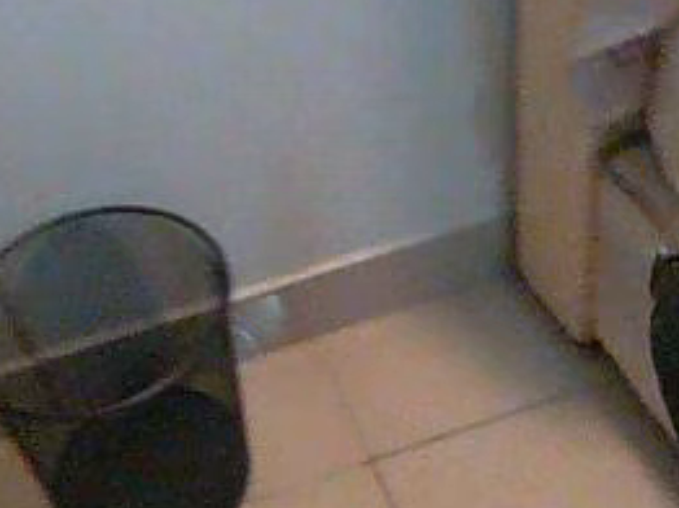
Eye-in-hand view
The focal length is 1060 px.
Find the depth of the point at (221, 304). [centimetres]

roughly 91.5 cm

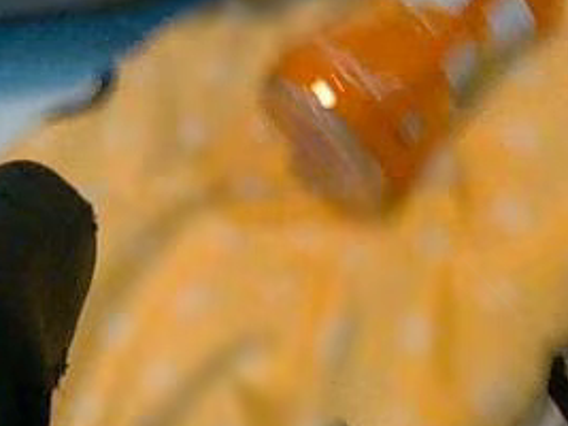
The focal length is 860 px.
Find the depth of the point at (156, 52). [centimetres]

roughly 31.9 cm

